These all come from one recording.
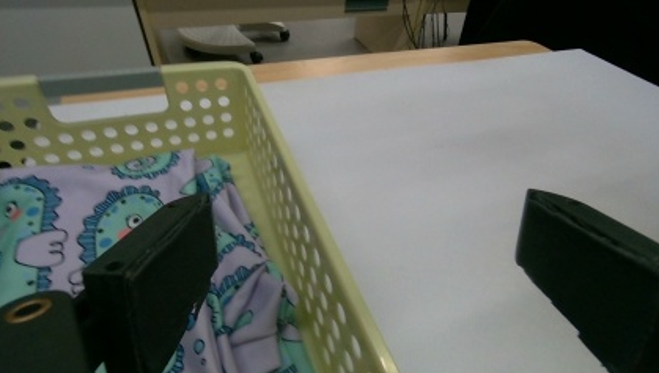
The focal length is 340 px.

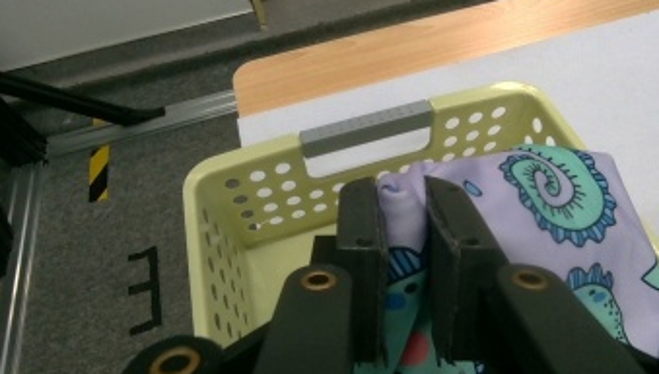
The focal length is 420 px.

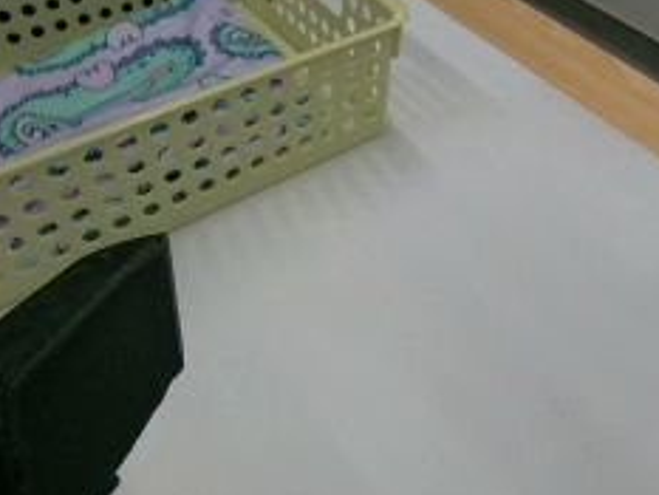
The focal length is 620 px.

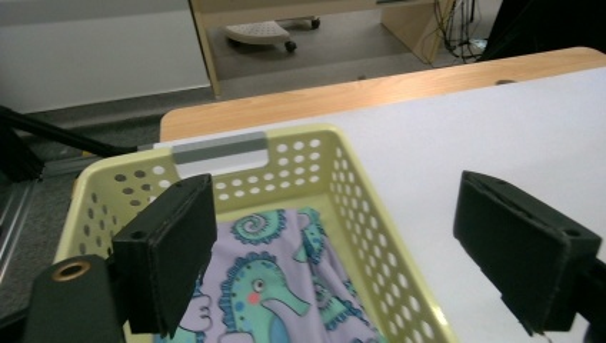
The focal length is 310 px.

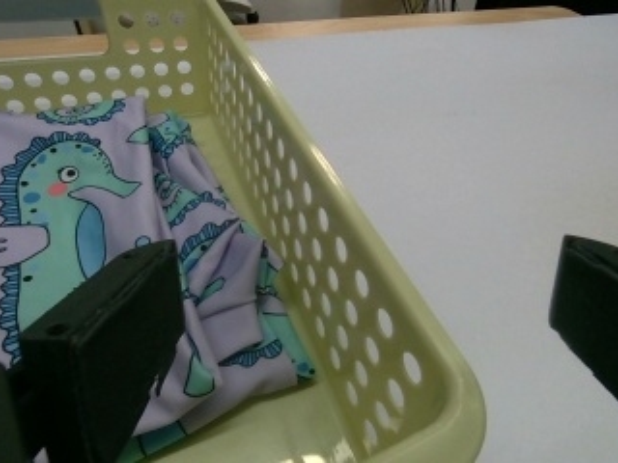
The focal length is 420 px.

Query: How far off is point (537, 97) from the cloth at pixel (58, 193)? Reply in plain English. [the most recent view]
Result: The distance separating the cloth at pixel (58, 193) and point (537, 97) is roughly 39.2 cm.
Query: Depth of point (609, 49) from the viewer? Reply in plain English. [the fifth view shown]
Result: The camera is separated from point (609, 49) by 48.1 cm.
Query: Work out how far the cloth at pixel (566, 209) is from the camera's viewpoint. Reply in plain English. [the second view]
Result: Looking through the camera, the cloth at pixel (566, 209) is about 12.2 cm away.
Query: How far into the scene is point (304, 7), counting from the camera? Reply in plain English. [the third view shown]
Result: Relative to the camera, point (304, 7) sits at a depth of 41.0 cm.
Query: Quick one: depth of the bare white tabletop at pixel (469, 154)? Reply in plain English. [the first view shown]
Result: The distance from the camera to the bare white tabletop at pixel (469, 154) is 34.9 cm.
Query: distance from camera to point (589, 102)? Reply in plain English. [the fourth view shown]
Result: The photo places point (589, 102) at a depth of 44.0 cm.
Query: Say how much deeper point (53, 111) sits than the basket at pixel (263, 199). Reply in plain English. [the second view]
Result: Along the optical axis, point (53, 111) is offset behind the basket at pixel (263, 199) by 100.7 cm.
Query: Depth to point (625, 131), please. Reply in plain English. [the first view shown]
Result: Point (625, 131) appears at a camera distance of 40.6 cm.
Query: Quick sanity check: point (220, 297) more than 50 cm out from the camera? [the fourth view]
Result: no
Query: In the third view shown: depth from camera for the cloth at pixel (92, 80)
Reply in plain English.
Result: From where the picture was taken, the cloth at pixel (92, 80) is about 37.3 cm away.
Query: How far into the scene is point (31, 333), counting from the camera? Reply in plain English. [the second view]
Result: Point (31, 333) has a depth from the camera of 91.1 cm.
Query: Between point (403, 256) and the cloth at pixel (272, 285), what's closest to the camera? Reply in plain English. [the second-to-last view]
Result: Checking point (403, 256) against the cloth at pixel (272, 285), the one with less depth is point (403, 256).
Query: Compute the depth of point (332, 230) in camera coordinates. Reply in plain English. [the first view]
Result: From the lens, point (332, 230) is about 26.6 cm away.
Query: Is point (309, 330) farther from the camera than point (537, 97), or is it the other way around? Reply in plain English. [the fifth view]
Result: Ranking point (309, 330) and point (537, 97) by depth, the farther comes out as point (537, 97).
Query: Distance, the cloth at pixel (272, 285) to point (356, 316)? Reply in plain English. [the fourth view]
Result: A straight line from the cloth at pixel (272, 285) to point (356, 316) would be 6.3 cm long.
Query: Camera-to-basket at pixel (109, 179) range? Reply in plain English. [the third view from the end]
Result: The camera is separated from the basket at pixel (109, 179) by 29.5 cm.
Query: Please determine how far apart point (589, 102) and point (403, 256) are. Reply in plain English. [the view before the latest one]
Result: Point (589, 102) and point (403, 256) are 45.2 cm apart.
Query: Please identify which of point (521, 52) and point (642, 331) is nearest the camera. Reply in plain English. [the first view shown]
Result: Between point (521, 52) and point (642, 331), the one more in the foreground is point (642, 331).
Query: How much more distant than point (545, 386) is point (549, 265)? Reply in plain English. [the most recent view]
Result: Subtracting the depth of point (545, 386) from that of point (549, 265) gives 5.1 cm.
